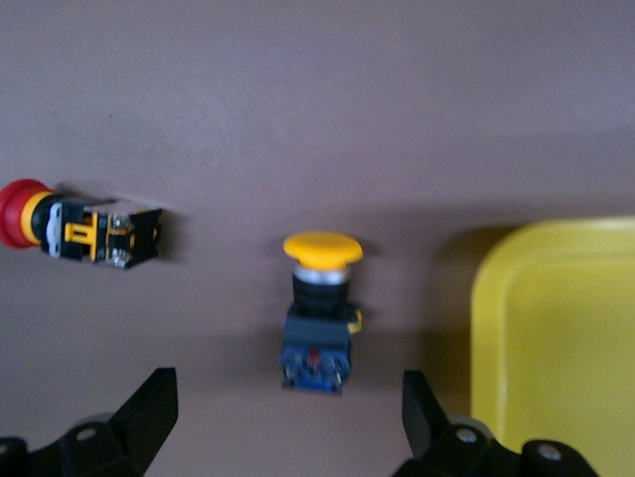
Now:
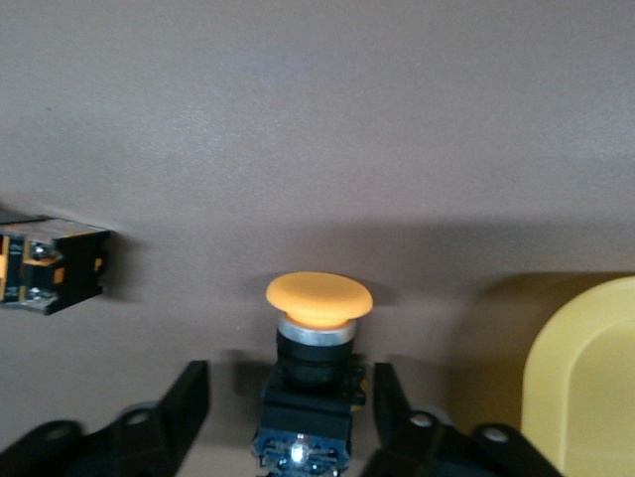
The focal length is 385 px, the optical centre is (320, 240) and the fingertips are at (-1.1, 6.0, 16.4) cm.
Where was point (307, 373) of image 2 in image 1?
[316, 304]
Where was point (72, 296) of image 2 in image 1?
[140, 258]
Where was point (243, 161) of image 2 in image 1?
[261, 150]
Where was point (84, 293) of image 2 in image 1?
[147, 256]
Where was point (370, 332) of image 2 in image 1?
[363, 279]
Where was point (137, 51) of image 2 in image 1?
[175, 68]
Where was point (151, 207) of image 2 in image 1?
[192, 188]
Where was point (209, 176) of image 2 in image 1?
[236, 163]
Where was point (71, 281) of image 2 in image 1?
[139, 246]
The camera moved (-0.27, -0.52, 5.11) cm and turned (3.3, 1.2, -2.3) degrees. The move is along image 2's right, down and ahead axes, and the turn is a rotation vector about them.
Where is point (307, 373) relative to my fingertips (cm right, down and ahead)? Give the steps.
Same point in image 1: (316, 304)
Lens distortion: small
Corrected for the turn = (316, 304) rotated by (-3.3, -1.2, 2.3) degrees = (305, 327)
Disparity in y = 327 − 373 = -46 px
Pixels from centre = 327 − 240 = 87 px
Depth = (focal length × move down − pixels from centre × move ahead) ÷ disparity = (385 × (-0.52) − 87 × 5.11) ÷ (-46) = (-200.2 − 444.57) ÷ (-46) = -644.77 ÷ (-46) = 14.0 cm
Right of the camera = (x − centre x) × depth ÷ focal length = (307 − 320) × 14.0 ÷ 385 = -0.5 cm
Down from the camera = (y − centre y) × depth ÷ focal length = (373 − 240) × 14.0 ÷ 385 = 4.8 cm
From the fingertips = (right, down, depth) − fingertips = (-0.5, 4.8, 14.0) − (-1.1, 6.0, 16.4) = (0.6, -1.2, -2.4) cm
Between the fingers? maybe
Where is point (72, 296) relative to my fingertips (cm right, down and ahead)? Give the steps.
Same point in image 1: (140, 258)
Lens distortion: small
Corrected for the turn = (140, 258) rotated by (-3.3, -1.2, 2.3) degrees = (128, 273)
Disparity in x = 128 − 72 = 56 px
Pixels from centre = 128 − 320 = -192 px
Depth = (focal length × move right − pixels from centre × move ahead) ÷ disparity = (385 × (-0.27) − (-192) × 5.11) ÷ 56 = (-103.95 − (-981.12)) ÷ 56 = 877.17 ÷ 56 = 15.7 cm
Right of the camera = (x − centre x) × depth ÷ focal length = (72 − 320) × 15.7 ÷ 385 = -10.1 cm
Down from the camera = (y − centre y) × depth ÷ focal length = (296 − 240) × 15.7 ÷ 385 = 2.3 cm
From the fingertips = (right, down, depth) − fingertips = (-10.1, 2.3, 15.7) − (-1.1, 6.0, 16.4) = (-9.0, -3.7, -0.7) cm
Between the fingers? no
